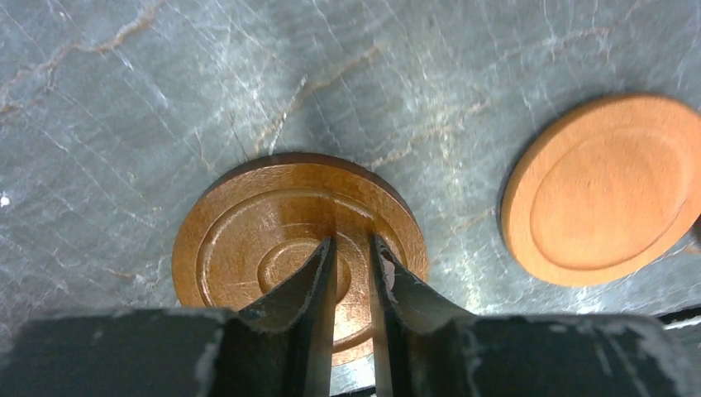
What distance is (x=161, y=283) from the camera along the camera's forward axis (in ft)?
0.54

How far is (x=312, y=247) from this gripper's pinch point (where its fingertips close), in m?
0.02

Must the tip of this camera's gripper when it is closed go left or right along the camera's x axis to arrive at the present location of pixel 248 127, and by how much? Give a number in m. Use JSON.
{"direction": "left", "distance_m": 0.039}

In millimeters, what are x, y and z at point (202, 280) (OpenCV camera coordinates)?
(-65, 34, 151)

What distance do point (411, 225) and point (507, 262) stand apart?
0.195ft

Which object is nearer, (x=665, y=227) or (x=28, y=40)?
(x=28, y=40)

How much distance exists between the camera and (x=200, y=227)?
0.468ft

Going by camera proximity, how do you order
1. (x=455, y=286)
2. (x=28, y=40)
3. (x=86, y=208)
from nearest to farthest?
(x=28, y=40) < (x=86, y=208) < (x=455, y=286)

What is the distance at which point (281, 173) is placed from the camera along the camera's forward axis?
0.14 meters

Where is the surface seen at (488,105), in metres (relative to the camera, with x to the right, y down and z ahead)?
(0.051, -0.037, 0.138)

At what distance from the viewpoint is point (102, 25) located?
11.8 centimetres

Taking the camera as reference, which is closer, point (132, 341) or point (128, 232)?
point (132, 341)

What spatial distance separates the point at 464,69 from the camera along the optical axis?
0.13 m

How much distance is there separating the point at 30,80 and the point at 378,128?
0.12 meters

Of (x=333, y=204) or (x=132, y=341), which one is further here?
(x=333, y=204)

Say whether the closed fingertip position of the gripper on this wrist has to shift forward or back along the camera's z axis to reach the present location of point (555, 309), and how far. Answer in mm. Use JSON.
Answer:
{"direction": "forward", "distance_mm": 38}

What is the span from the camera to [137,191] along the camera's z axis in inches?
5.69

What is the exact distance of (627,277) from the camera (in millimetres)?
181

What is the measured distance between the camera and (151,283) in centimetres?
16.4

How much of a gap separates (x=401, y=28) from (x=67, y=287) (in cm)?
18.3

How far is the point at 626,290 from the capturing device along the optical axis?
0.18 metres

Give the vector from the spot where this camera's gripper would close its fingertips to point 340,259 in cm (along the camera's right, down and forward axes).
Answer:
(-0.4, 0.7, 0.3)

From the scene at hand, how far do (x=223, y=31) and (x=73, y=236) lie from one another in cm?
10.9

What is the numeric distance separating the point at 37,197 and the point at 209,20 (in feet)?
0.33

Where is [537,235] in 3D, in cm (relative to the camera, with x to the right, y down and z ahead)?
(8.1, 1.6, 15.8)

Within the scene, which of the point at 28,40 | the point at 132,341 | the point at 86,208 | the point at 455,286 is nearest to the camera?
the point at 132,341

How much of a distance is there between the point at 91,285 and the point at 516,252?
0.639 ft
